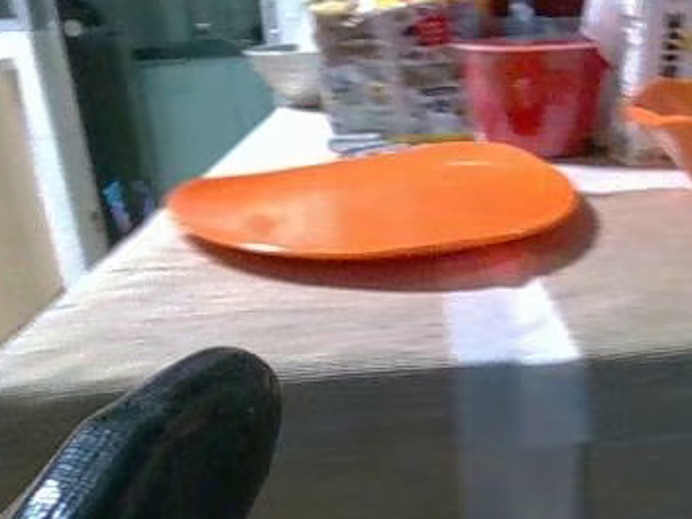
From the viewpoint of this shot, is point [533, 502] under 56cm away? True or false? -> True.
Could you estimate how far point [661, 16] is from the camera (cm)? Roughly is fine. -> About 49cm.
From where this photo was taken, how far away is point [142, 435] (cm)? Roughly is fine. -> About 7cm.
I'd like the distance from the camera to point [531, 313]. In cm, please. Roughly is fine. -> About 30cm.
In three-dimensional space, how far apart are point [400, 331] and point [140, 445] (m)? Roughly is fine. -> About 0.23m.
